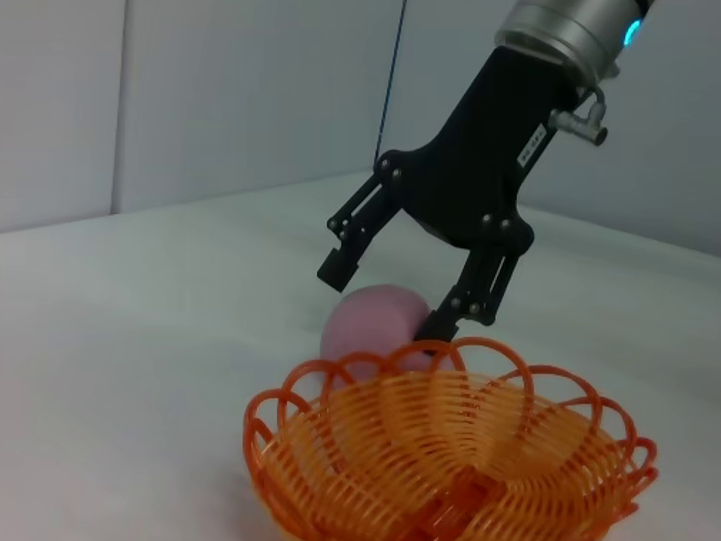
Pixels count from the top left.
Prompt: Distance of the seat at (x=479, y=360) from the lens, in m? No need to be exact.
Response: Not in this picture.

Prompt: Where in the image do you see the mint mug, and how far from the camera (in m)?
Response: Not in view.

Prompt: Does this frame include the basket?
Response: Yes.

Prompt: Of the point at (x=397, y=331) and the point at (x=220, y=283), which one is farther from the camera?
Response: The point at (x=220, y=283).

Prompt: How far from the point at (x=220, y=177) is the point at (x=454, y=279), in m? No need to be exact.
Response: 0.22 m.

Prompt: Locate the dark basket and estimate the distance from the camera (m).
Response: Not found.

